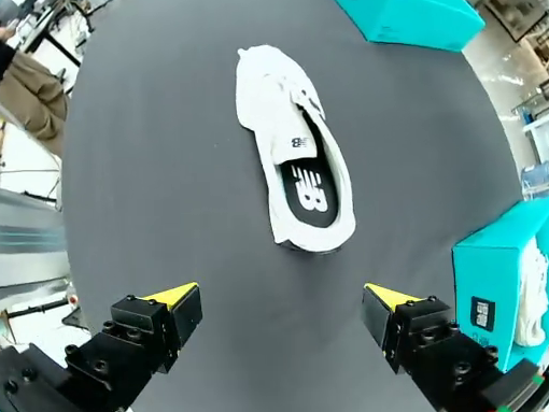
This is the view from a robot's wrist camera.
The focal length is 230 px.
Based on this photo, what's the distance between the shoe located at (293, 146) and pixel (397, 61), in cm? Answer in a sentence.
In the real scene, the shoe located at (293, 146) and pixel (397, 61) are separated by 32.0 cm, point to point.
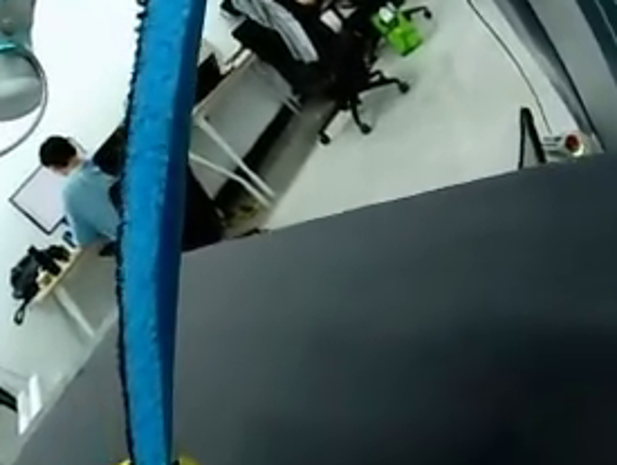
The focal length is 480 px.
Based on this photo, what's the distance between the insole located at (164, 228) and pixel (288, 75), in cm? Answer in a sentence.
In the real scene, the insole located at (164, 228) and pixel (288, 75) are separated by 284.2 cm, point to point.
